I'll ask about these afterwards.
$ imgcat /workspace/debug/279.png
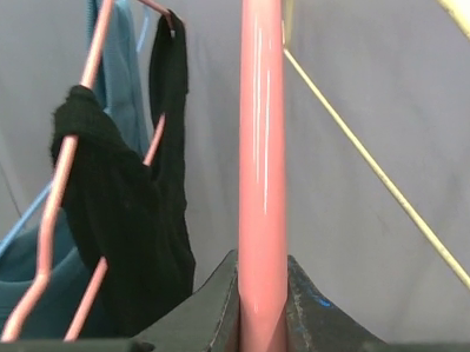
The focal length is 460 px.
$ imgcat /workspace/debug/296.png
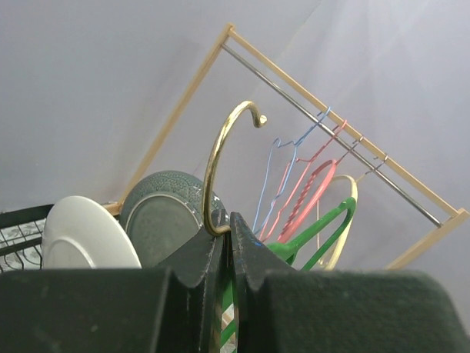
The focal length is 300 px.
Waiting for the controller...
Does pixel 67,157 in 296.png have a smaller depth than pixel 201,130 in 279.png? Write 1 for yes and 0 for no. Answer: 0
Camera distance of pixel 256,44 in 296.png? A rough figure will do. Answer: 87 cm
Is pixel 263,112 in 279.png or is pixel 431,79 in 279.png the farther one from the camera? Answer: pixel 431,79 in 279.png
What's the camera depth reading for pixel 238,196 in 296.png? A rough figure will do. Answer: 100 cm
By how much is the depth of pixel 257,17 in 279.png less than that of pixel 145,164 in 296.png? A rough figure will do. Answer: 70 cm
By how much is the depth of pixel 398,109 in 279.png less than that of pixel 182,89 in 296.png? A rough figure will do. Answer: 35 cm
